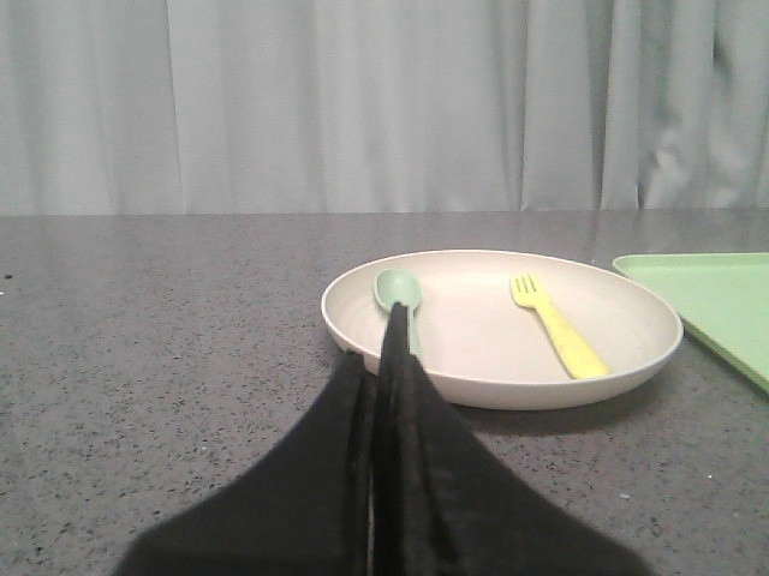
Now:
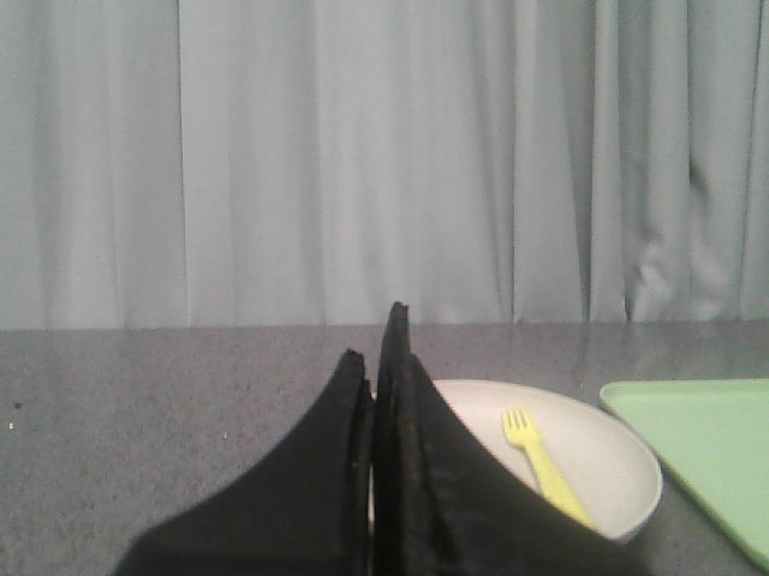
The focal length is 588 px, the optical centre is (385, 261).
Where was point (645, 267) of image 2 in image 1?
[661, 153]
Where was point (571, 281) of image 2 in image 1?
[582, 166]
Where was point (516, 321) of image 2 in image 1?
[523, 208]
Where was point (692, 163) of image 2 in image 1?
[718, 38]
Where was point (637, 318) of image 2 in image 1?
[649, 204]
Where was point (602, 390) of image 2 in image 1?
[614, 261]
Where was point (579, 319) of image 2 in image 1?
[590, 207]
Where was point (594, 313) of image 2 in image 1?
[605, 200]
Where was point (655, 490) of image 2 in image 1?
[675, 333]
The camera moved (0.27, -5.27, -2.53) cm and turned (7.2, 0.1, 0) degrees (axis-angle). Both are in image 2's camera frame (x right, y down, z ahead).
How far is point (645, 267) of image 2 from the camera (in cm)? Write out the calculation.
In image 1: (661, 153)
Lens distortion: small
Without the rotation = (661, 153) rotated by (-7.2, -0.1, 0) degrees = (656, 228)
Shift in y = 228 - 267 = -39 px
Pixels from centre = 228 - 261 = -33 px
Depth = (focal length * move down - pixels from centre * move ahead) / shift = (588 * (-5.27) - (-33) * (-2.53)) / (-39) = (-3098.76 - 83.49) / (-39) = -3182.25 / (-39) = 81.6 cm
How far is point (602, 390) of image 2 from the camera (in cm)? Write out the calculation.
In image 1: (614, 261)
Lens distortion: small
Without the rotation = (614, 261) rotated by (-7.2, -0.1, 0) degrees = (615, 335)
Shift in y = 335 - 390 = -55 px
Pixels from centre = 335 - 261 = 74 px
Depth = (focal length * move down - pixels from centre * move ahead) / shift = (588 * (-5.27) - 74 * (-2.53)) / (-55) = (-3098.76 - (-187.22)) / (-55) = -2911.54 / (-55) = 52.9 cm
